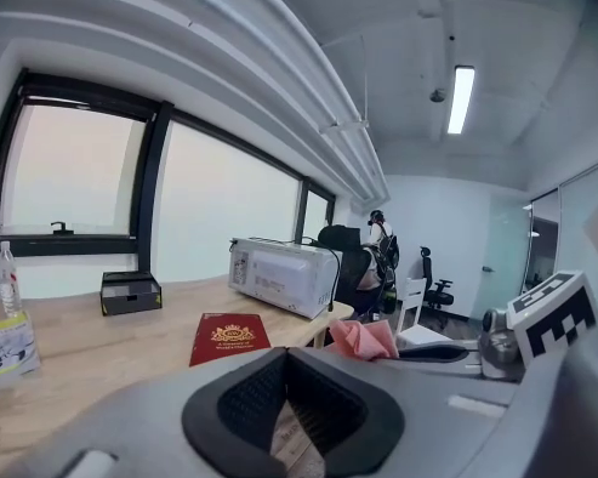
Checking: how far is the cloth at (364, 337) from pixel (127, 283)?
=> around 0.79 m
Checking: how far is the cloth at (364, 337) from my camera right now?
=> around 0.15 m
How far away does pixel (277, 192) sit from the point where this was shot?
=> around 1.98 m
From where this photo was taken, how far away is pixel (289, 107)?
=> around 1.30 m
